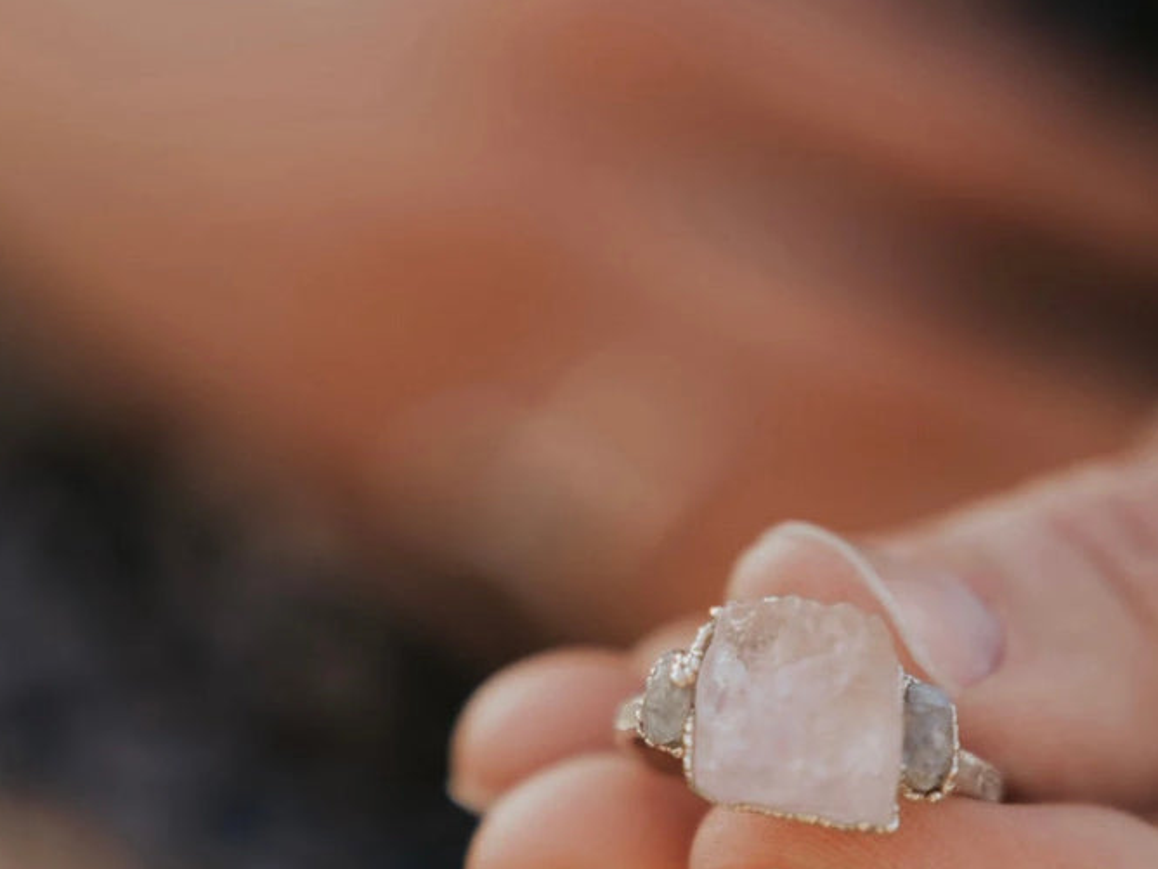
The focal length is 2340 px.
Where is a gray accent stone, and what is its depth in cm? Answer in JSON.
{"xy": [926, 736], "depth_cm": 12.5}
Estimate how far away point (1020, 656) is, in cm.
13.8
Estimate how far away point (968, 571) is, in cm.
14.1
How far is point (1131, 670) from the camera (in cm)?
14.1
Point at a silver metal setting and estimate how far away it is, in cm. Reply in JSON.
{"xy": [680, 751], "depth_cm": 12.9}
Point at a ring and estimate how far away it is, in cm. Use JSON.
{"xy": [801, 717], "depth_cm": 12.2}
